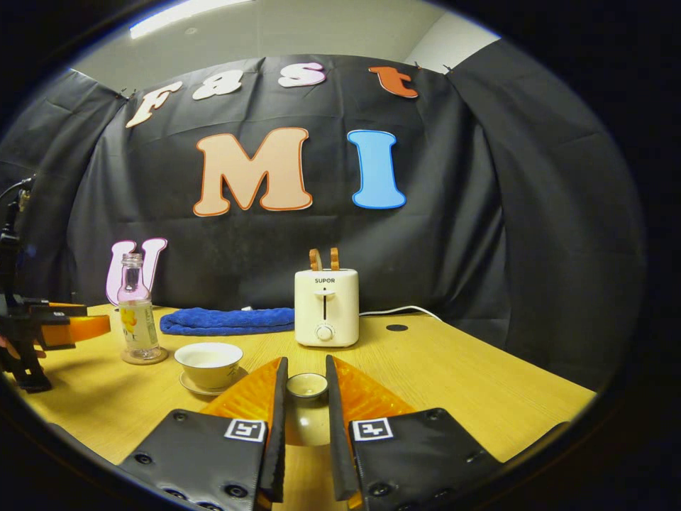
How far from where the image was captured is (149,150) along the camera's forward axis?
60.2 centimetres

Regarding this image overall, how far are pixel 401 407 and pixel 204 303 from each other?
30.72 inches

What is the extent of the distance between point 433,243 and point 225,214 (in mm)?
648

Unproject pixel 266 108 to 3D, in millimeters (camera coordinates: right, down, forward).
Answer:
(-254, -639, 659)

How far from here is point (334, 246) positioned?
68.4 centimetres

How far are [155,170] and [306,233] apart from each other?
67.6cm

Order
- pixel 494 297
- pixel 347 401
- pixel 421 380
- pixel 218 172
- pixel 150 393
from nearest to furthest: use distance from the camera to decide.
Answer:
pixel 347 401 < pixel 150 393 < pixel 421 380 < pixel 494 297 < pixel 218 172

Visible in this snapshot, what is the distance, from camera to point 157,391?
0.551 feet

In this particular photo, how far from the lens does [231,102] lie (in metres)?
0.640

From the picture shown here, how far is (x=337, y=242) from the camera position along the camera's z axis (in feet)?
2.244

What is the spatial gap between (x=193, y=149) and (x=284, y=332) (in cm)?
77.6

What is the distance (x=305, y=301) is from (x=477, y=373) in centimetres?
34.0

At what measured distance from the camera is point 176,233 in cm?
63.2

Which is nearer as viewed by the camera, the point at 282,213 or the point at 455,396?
the point at 455,396

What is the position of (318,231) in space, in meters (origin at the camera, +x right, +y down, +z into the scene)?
(-0.064, -0.081, 0.676)

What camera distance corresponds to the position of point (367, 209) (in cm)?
67.1

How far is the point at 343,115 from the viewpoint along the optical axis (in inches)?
26.82

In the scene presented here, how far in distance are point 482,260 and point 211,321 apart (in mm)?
761

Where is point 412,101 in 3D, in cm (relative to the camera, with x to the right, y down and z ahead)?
(33.1, -72.7, 71.2)

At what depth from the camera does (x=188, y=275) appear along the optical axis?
2.121 ft

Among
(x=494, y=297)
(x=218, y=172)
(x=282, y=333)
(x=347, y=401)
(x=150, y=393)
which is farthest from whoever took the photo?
(x=218, y=172)

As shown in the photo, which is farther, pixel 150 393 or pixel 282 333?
pixel 282 333

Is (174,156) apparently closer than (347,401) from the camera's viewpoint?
No
